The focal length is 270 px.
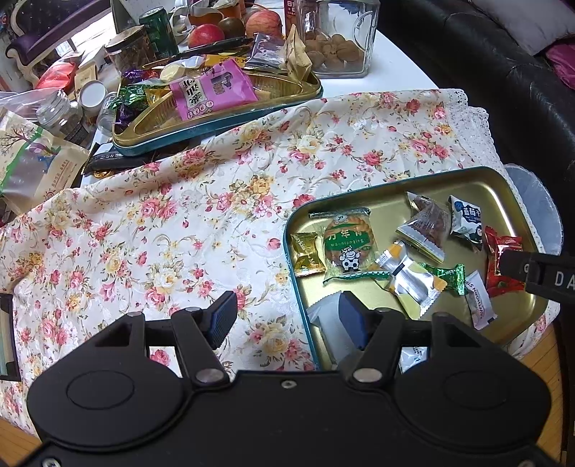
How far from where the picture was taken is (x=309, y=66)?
312mm

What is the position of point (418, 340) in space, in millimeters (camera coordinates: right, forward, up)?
(48, 87, -40)

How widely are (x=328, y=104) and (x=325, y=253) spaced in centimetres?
19.4

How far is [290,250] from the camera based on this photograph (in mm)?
254

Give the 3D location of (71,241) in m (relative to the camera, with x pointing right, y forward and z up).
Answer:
(-0.311, 0.287, -0.011)

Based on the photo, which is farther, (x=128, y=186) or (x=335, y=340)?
(x=128, y=186)

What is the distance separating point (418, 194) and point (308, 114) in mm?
166

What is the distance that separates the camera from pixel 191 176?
314 millimetres

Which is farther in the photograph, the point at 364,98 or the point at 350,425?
the point at 364,98

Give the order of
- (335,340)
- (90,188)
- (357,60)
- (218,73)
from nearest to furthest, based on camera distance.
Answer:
1. (335,340)
2. (90,188)
3. (218,73)
4. (357,60)

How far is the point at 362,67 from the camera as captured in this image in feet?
1.236

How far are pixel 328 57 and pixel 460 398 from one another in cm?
44.9

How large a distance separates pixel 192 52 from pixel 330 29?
210 mm

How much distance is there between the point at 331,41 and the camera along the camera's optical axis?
331 millimetres

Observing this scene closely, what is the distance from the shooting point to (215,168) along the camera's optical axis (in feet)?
1.043

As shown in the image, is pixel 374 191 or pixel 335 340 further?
pixel 374 191

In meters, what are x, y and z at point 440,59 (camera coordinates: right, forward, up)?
(0.479, 0.620, 0.559)

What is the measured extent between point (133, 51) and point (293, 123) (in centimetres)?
33.6

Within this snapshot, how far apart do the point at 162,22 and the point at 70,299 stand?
492 mm

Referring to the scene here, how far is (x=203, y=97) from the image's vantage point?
29.2cm

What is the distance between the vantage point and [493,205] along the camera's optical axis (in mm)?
280

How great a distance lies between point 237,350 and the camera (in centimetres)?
23.3

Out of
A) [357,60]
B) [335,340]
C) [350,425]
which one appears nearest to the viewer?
[350,425]
